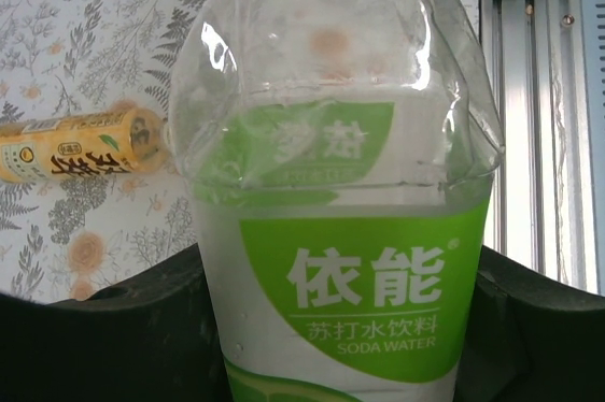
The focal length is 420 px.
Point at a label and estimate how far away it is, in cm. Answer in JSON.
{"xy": [371, 289], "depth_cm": 6.9}
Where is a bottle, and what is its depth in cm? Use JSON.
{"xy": [336, 139], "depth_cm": 6.9}
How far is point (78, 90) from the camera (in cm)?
47.7
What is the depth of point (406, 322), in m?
0.07
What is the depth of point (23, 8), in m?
0.53
